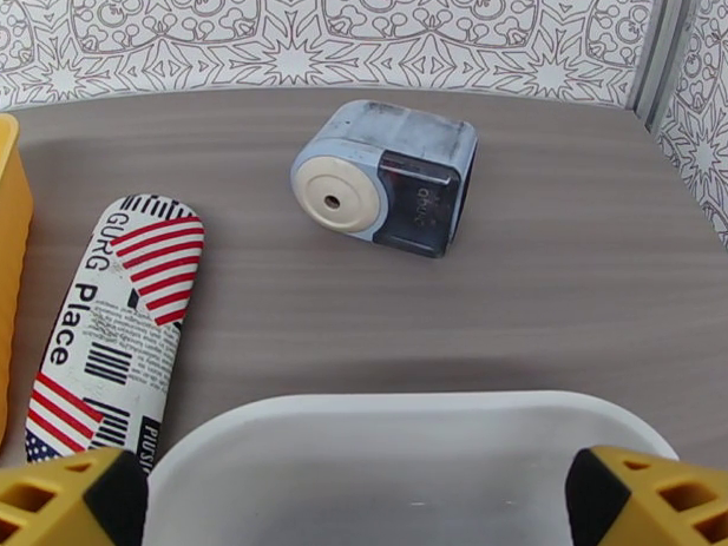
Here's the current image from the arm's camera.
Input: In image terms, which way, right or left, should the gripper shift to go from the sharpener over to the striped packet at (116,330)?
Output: Left
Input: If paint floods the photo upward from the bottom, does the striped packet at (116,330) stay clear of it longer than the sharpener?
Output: No
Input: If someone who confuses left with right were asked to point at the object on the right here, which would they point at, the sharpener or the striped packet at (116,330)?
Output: The striped packet
